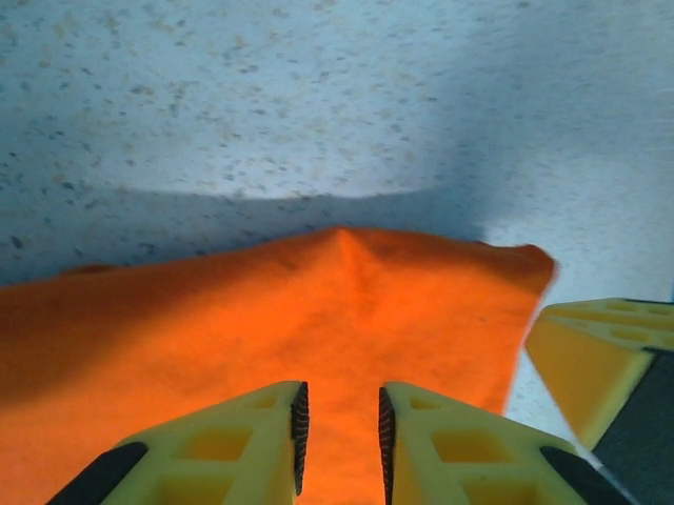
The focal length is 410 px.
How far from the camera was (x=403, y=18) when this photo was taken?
0.600ft

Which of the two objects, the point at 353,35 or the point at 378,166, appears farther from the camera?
the point at 378,166

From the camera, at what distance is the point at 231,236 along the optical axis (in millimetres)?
154

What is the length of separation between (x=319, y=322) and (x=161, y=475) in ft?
0.37

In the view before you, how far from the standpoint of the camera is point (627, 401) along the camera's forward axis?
11.3cm

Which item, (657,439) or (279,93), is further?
(279,93)

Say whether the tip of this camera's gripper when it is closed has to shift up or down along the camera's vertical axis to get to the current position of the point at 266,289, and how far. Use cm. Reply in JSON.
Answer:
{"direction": "up", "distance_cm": 2.1}

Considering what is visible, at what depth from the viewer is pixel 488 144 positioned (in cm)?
23.5

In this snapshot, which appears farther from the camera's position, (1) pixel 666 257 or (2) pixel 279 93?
(1) pixel 666 257

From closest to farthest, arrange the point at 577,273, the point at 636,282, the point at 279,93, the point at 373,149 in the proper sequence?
the point at 279,93 < the point at 373,149 < the point at 577,273 < the point at 636,282

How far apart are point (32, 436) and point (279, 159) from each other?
114mm

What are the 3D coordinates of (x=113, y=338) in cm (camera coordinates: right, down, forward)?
(-5.8, 2.3, 10.6)

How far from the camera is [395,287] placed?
176 millimetres

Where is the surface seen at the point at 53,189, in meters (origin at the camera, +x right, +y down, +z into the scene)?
(-0.083, -0.018, 0.119)

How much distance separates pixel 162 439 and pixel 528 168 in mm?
264

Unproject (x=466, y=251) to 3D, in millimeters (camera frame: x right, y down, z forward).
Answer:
(60, 0, 190)

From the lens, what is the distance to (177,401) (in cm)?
12.4

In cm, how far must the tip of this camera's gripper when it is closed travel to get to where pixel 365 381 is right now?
10.3

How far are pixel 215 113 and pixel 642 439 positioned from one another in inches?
6.47

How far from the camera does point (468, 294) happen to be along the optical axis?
0.637 ft

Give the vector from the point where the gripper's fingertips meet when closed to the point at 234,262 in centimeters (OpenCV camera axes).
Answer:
(-3.5, -3.1, 4.1)

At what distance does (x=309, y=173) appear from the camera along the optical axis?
16.9 centimetres

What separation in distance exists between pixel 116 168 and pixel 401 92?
0.13 metres

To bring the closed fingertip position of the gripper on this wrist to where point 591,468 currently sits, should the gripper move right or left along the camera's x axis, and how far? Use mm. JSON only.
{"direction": "right", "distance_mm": 34}

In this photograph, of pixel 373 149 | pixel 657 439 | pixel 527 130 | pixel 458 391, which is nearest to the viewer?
pixel 657 439

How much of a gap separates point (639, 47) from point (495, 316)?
0.28 meters

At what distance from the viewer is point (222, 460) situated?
0.235 feet
